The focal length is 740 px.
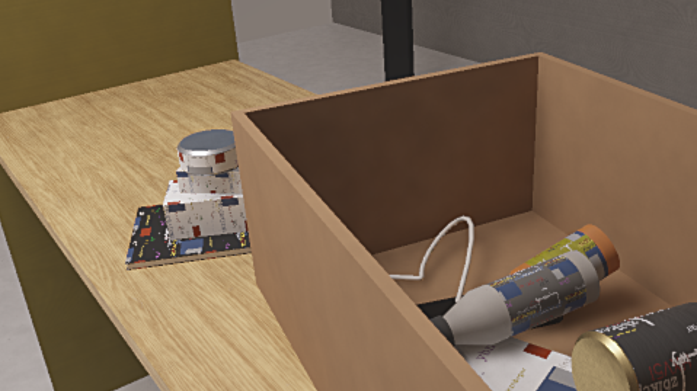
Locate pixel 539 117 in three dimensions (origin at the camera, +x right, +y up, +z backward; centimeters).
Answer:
(24.4, 10.0, -93.7)

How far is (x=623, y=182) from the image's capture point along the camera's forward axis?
0.814 meters

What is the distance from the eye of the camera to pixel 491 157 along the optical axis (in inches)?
37.05

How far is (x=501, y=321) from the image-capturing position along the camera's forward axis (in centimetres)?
62.3

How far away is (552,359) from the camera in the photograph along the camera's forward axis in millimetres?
626

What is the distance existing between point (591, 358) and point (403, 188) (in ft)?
1.296

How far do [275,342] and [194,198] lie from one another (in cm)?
27.3

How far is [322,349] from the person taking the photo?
653mm

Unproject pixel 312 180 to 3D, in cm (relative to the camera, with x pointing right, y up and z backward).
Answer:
(-4.2, 1.7, -85.5)

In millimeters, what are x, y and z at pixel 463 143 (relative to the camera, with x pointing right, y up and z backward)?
(143, 65, -916)

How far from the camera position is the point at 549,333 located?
760 millimetres

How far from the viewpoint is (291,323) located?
2.463ft

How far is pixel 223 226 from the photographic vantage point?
988 millimetres

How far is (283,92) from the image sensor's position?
1.564 meters
